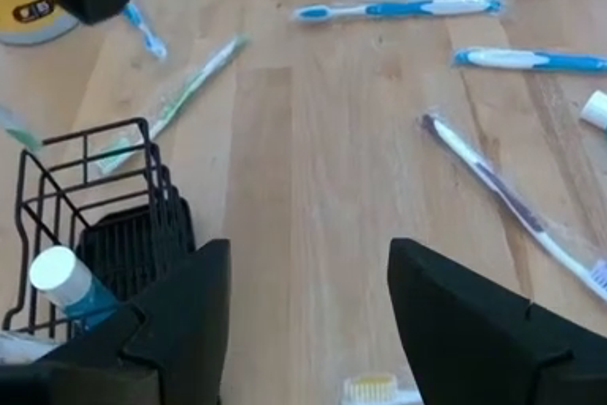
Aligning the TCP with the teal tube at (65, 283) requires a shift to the left.
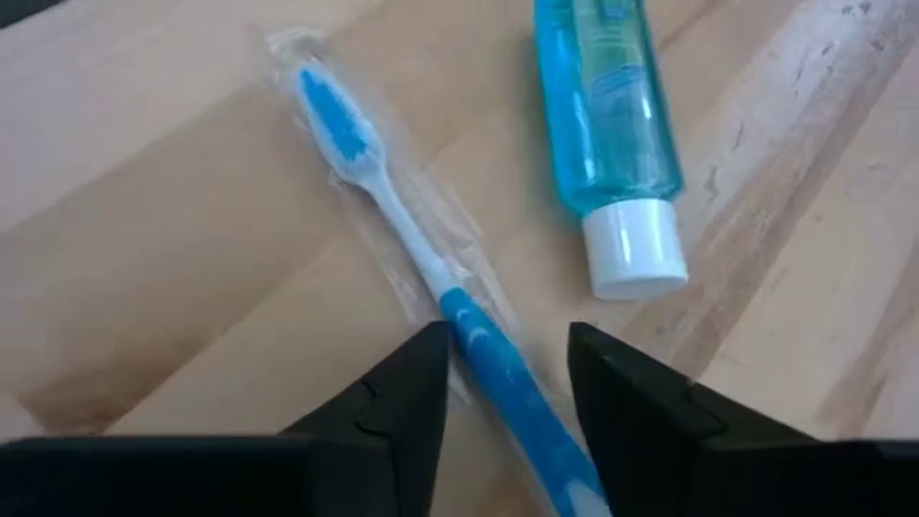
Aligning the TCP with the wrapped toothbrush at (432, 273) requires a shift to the left.
